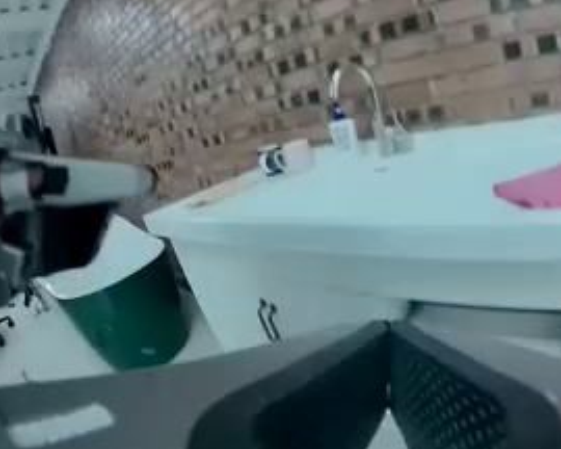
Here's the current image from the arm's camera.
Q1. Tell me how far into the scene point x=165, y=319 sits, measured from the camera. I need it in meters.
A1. That's 1.579 meters.

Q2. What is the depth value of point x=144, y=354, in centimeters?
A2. Depth: 157.0 centimeters.

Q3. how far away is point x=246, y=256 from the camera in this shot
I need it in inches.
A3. 26.3 inches or so.

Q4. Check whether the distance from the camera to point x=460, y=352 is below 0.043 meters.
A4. Nope.

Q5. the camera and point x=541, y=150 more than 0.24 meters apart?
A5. Yep.

